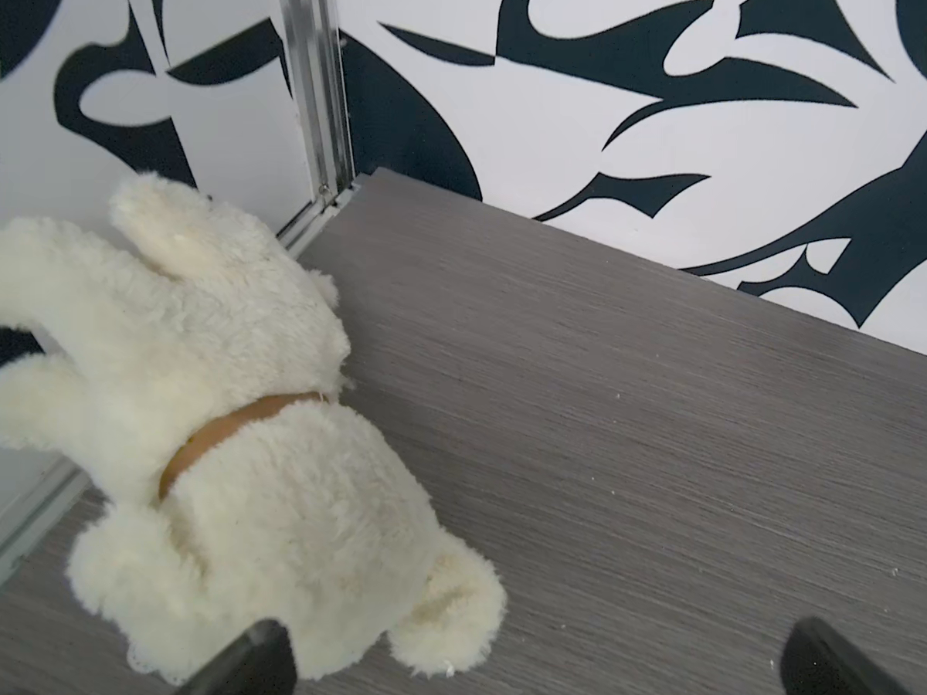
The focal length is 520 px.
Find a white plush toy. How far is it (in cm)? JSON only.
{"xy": [285, 523], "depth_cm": 19.7}
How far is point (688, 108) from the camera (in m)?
0.42
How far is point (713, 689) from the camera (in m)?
0.28
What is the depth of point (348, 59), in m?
0.47
